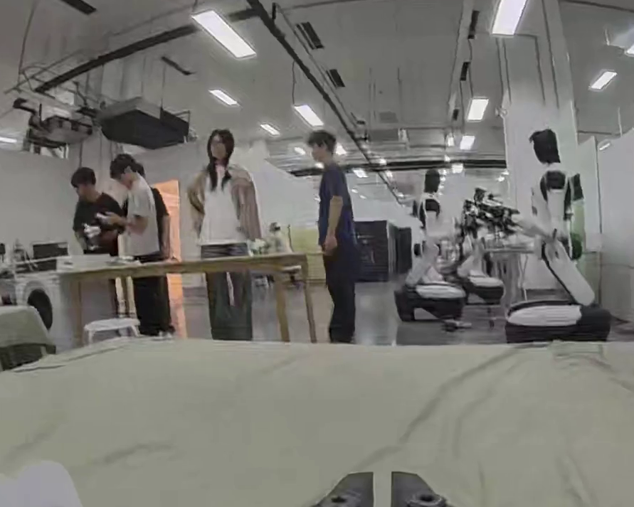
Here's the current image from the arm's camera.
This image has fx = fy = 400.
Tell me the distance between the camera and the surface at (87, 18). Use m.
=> 5.54
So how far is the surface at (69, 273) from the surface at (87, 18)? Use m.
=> 5.59
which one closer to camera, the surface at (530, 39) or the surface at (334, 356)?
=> surface at (334, 356)
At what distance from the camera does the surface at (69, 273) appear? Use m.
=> 2.49
